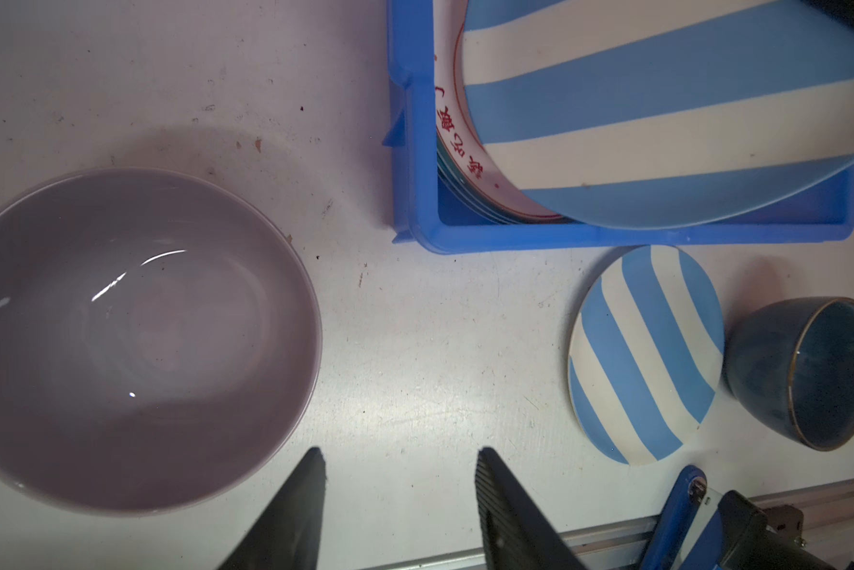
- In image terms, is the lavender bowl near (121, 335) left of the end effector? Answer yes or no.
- Yes
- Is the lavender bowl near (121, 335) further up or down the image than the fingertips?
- Up.
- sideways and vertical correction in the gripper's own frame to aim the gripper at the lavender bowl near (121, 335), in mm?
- 174 millimetres left / 30 millimetres down.
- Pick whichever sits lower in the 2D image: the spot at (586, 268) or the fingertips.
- The fingertips.
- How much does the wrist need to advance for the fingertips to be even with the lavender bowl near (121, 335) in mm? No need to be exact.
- About 109 millimetres.
